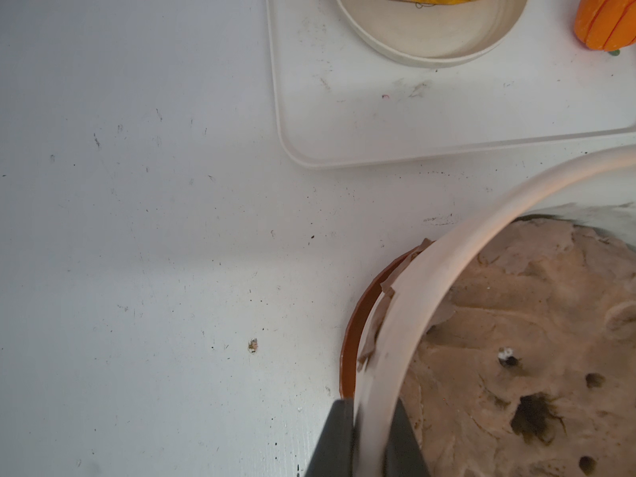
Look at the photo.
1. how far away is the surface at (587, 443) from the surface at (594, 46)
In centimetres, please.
29.4
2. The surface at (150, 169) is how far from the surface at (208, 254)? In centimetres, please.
8.6
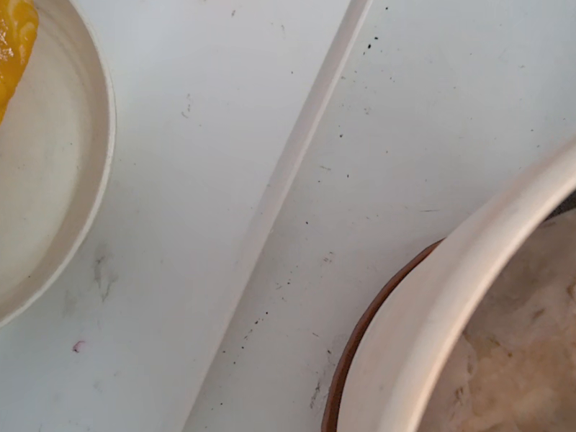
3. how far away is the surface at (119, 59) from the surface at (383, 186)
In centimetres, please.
14.1
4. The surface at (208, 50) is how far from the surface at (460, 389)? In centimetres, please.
18.9
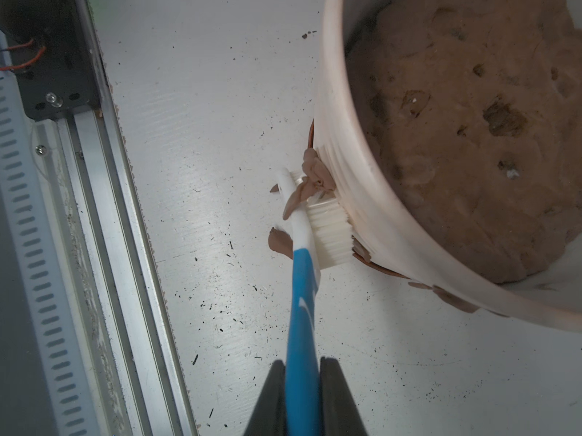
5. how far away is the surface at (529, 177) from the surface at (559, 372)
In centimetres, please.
26.2
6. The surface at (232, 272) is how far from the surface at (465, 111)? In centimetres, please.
21.6
